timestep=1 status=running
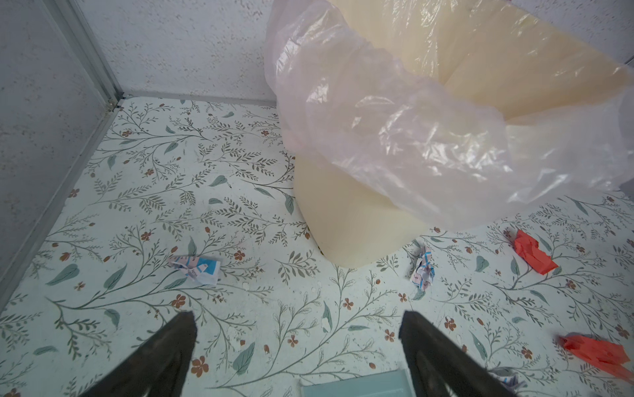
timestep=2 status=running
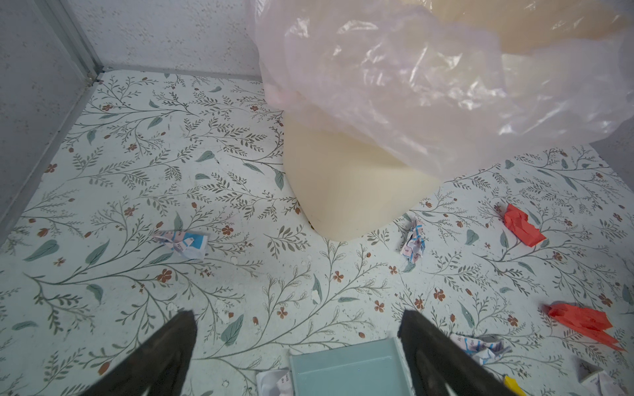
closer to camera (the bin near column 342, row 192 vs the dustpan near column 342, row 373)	The bin
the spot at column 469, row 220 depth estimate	383 millimeters
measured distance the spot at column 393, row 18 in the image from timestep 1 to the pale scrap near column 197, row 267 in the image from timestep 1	363 millimeters
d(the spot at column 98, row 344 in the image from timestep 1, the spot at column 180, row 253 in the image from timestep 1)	121 millimeters
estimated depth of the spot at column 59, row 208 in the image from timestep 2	304 millimeters
